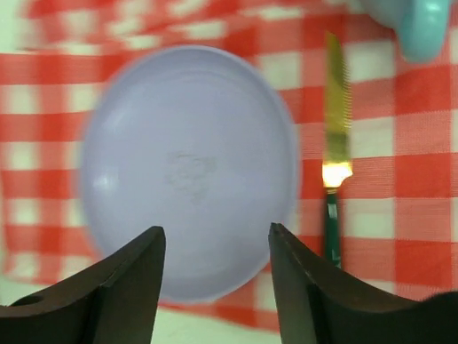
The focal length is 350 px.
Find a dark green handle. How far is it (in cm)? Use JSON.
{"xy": [332, 252], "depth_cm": 24.0}
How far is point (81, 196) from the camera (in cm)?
30.7
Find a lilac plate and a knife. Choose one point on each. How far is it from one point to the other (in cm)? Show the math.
Lilac plate: pixel (190, 153), depth ≈ 29.1 cm
Knife: pixel (336, 166), depth ≈ 24.5 cm
Offset in the image plane ≈ 10.8 cm
Depth offset = 29.1 - 24.5 = 4.6 cm
Straight-line distance = √(offset in the image plane² + depth offset²) = √(10.8² + 4.6²) = 11.7 cm
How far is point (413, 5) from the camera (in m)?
0.159
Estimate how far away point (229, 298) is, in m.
0.268
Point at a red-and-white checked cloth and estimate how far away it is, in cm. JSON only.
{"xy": [427, 194], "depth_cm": 22.2}
